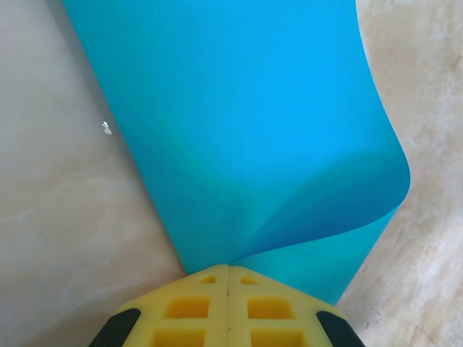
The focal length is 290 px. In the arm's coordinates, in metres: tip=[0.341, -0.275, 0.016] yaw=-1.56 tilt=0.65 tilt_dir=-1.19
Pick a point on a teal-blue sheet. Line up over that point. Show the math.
Teal-blue sheet: at (244, 103)
Spot straight below the gripper: (224, 276)
Error right in the picture ≈ 0.006 m
Error up in the picture ≈ 0.056 m
Picture right, in the arm's axes = (cos(yaw), sin(yaw)) = (cos(-1.56), sin(-1.56)) = (0.011, -1.000)
Picture up, in the arm's axes = (-sin(yaw), cos(yaw)) = (1.000, 0.011)
Move = error right · picture right + error up · picture up = 0.006 · (0.011, -1.000) + 0.056 · (1.000, 0.011) = (0.056, -0.005) m
Goal = tip + move = (0.341, -0.275) + (0.056, -0.005) = (0.397, -0.280) m
Length of the move = √(0.056² + (-0.005)²) = 0.056 m
Lined up to begin with (within 0.02 m)? 0.056 ≥ 0.02, so no
